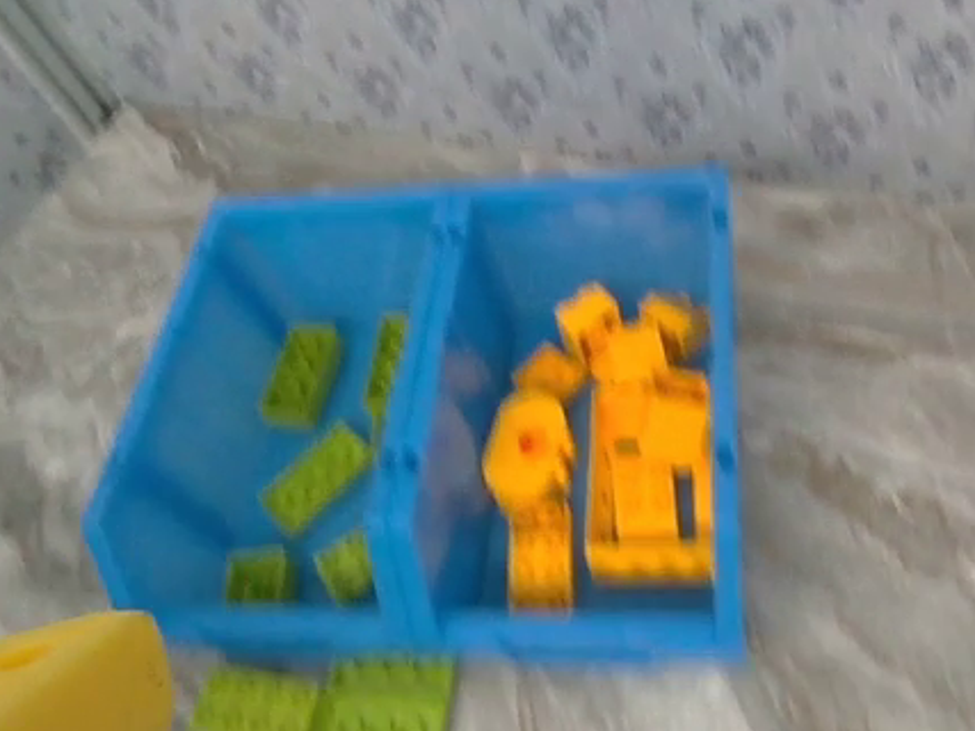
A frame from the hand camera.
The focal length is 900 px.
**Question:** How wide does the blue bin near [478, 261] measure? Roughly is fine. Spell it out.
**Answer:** three hundred four millimetres

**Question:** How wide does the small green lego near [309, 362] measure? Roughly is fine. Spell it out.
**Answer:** thirty-eight millimetres

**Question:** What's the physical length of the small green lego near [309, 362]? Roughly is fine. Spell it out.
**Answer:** seventy millimetres

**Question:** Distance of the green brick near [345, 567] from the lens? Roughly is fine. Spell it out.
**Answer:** four hundred eighty-seven millimetres

